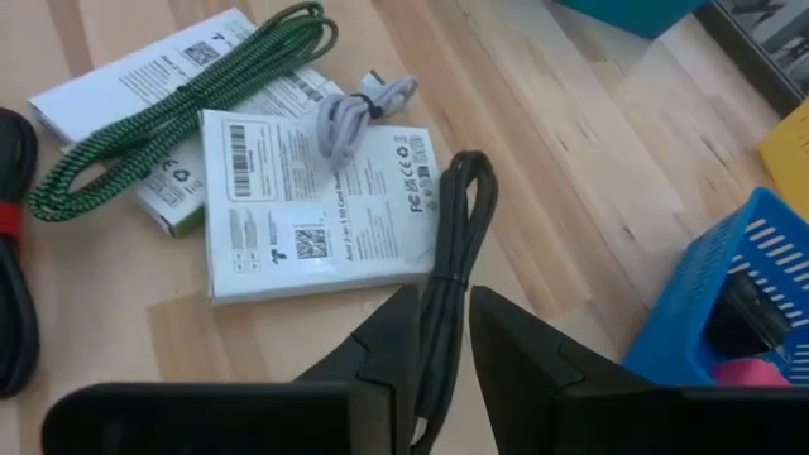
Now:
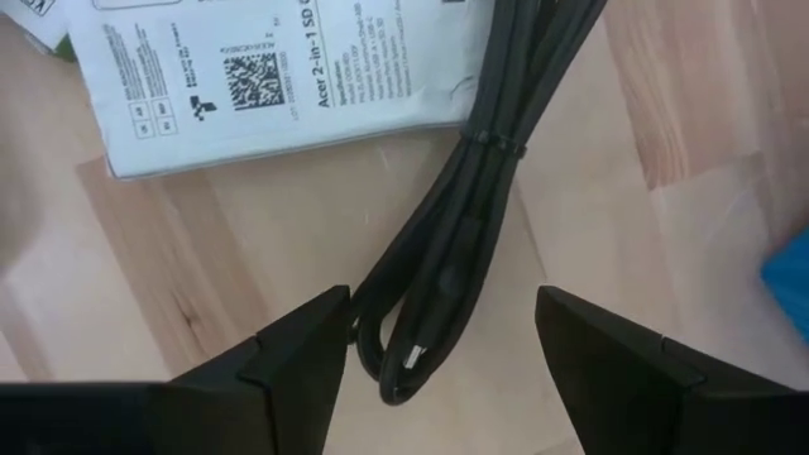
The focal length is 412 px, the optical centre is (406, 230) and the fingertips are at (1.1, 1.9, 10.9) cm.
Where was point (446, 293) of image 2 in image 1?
[436, 375]
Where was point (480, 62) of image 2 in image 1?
[434, 242]
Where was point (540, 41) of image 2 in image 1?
[467, 228]
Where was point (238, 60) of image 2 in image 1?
[302, 231]
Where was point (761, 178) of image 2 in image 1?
[599, 314]
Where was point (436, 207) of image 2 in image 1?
[424, 315]
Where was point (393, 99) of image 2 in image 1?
[389, 259]
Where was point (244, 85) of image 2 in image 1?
[305, 245]
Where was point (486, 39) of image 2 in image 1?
[436, 230]
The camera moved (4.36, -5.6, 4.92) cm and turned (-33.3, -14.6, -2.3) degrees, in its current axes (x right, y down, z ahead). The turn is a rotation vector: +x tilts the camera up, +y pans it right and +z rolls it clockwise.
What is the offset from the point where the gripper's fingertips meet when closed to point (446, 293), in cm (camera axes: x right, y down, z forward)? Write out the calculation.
In image 1: (436, 375)
Lens distortion: small
With the camera's turn undone = (436, 375) rotated by (33.3, 14.6, 2.3) degrees = (545, 131)
Shift in y = 131 - 293 = -162 px
Pixels from centre = 131 - 230 = -99 px
Depth = (focal length * move down - pixels from centre * move ahead) / shift = (412 * (-5.6) - (-99) * 4.92) / (-162) = (-2307.2 - (-487.08)) / (-162) = -1820.12 / (-162) = 11.2 cm
Right of the camera = (x - centre x) * depth / focal length = (446 - 406) * 11.2 / 412 = 1.1 cm
Down from the camera = (y - centre y) * depth / focal length = (293 - 230) * 11.2 / 412 = 1.7 cm
From the fingertips = (right, down, depth) - fingertips = (1.1, 1.7, 11.2) - (1.1, 1.9, 10.9) = (0.0, -0.2, 0.3) cm
Would the fingertips close on that exact spot? yes
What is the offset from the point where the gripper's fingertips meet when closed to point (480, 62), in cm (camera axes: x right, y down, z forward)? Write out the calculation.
In image 1: (434, 242)
Lens distortion: small
With the camera's turn undone = (434, 242) rotated by (33.3, 14.6, 2.3) degrees = (568, -29)
Shift in y = -29 - 62 = -91 px
Pixels from centre = -29 - 230 = -259 px
Depth = (focal length * move down - pixels from centre * move ahead) / shift = (412 * (-5.6) - (-259) * 4.92) / (-91) = (-2307.2 - (-1274.28)) / (-91) = -1032.92 / (-91) = 11.4 cm
Right of the camera = (x - centre x) * depth / focal length = (480 - 406) * 11.4 / 412 = 2.0 cm
Down from the camera = (y - centre y) * depth / focal length = (62 - 230) * 11.4 / 412 = -4.6 cm
From the fingertips = (right, down, depth) - fingertips = (2.0, -4.6, 11.4) - (1.1, 1.9, 10.9) = (0.9, -6.5, 0.5) cm
Would the fingertips close on that exact spot? no
